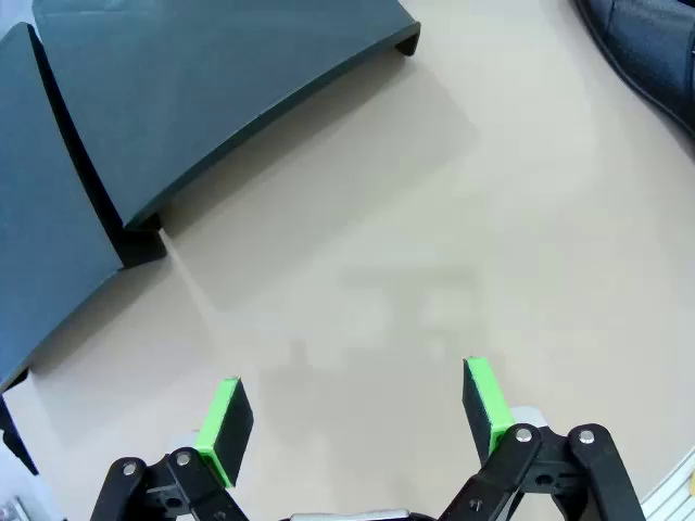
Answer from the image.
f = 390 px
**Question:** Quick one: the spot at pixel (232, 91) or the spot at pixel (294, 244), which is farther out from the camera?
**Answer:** spot at pixel (294, 244)

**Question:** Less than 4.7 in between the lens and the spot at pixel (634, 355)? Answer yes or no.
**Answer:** no

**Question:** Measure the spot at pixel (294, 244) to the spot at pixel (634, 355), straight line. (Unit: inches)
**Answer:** 9.6

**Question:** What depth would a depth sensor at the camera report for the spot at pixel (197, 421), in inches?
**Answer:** 10.1

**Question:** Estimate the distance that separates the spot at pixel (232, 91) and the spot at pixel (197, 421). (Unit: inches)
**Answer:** 8.7

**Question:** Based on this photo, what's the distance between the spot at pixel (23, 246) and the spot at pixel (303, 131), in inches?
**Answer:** 8.6

